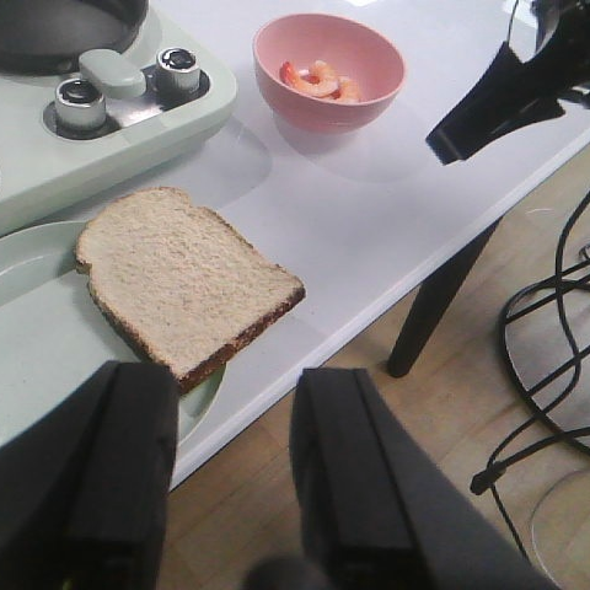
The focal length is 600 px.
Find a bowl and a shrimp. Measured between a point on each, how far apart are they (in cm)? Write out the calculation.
Bowl: pixel (360, 54), depth ≈ 56.3 cm
Shrimp: pixel (320, 85), depth ≈ 55.7 cm
Difference in the image plane ≈ 4.9 cm
Depth difference = 56.3 − 55.7 = 0.6 cm
Distance = √(difference in the image plane² + depth difference²) = √(4.9² + 0.6²) = 4.9 cm
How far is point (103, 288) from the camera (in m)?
0.379
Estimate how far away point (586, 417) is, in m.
1.303
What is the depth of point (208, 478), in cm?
111.8
